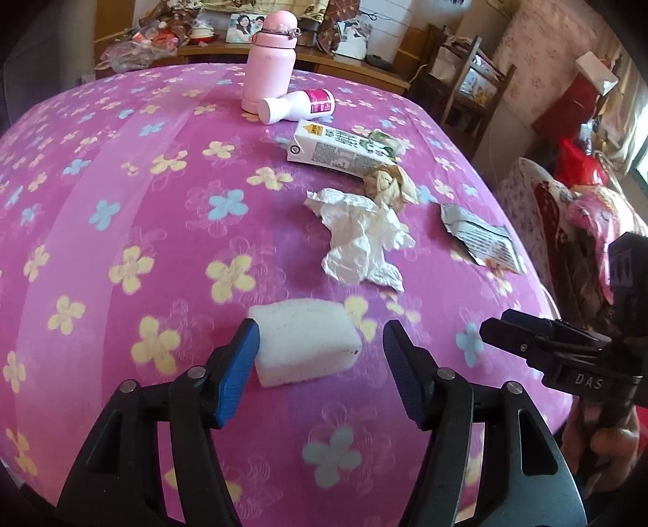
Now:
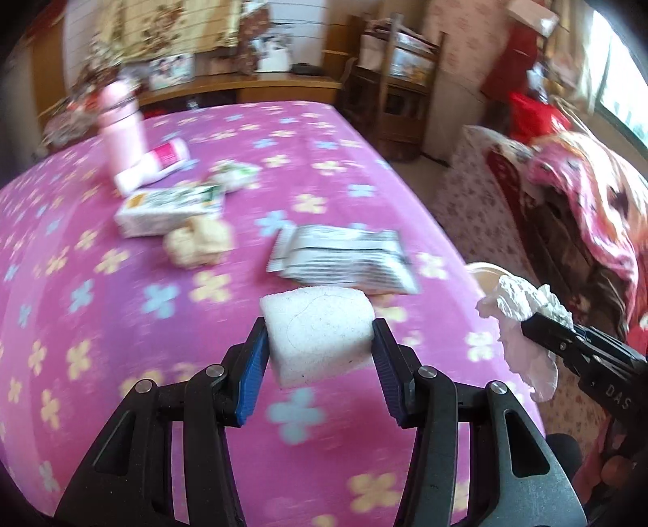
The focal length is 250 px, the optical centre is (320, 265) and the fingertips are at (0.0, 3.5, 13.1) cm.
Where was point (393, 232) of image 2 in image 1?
[504, 228]
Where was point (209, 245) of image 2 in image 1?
[405, 194]
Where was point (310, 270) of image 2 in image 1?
[471, 238]
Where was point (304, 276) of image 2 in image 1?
[468, 241]
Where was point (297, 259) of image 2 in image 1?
[463, 227]
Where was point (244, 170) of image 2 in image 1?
[401, 143]
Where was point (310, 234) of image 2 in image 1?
[463, 212]
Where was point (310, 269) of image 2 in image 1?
[472, 237]
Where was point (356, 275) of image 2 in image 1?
[493, 250]
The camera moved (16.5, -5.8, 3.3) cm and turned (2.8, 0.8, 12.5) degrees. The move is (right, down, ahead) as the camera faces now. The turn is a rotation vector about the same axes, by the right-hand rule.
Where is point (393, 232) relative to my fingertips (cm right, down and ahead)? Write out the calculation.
Match in image 1: (504, 228)
Lens distortion: too large to triangulate
Depth by eye ≈ 25.8 cm
Right of the camera ≈ 7.7 cm
Down from the camera ≈ -3.5 cm
From the fingertips = (right, down, depth) - fingertips = (7.7, -3.5, 25.8) - (0.0, 3.5, 13.1) = (7.7, -7.0, 12.7) cm
Is that point where the fingertips would close? no
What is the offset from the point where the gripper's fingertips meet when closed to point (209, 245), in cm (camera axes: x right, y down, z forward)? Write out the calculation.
Match in image 1: (405, 194)
Lens distortion: too large to triangulate
Depth by eye ≈ 20.5 cm
Right of the camera ≈ -9.9 cm
Down from the camera ≈ -1.8 cm
From the fingertips = (right, down, depth) - fingertips = (-9.9, -1.8, 20.5) - (0.0, 3.5, 13.1) = (-9.9, -5.3, 7.4) cm
Is that point where the fingertips would close? no
